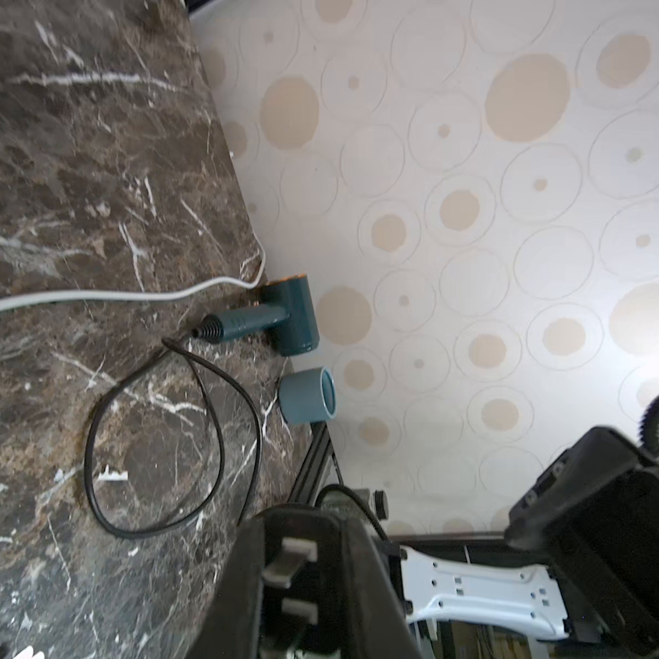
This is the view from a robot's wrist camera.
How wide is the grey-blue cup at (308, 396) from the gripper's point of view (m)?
Around 0.090 metres across.
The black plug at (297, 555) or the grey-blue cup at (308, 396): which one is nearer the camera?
The black plug.
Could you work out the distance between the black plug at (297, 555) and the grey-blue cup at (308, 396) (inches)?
Approximately 18.4 inches.
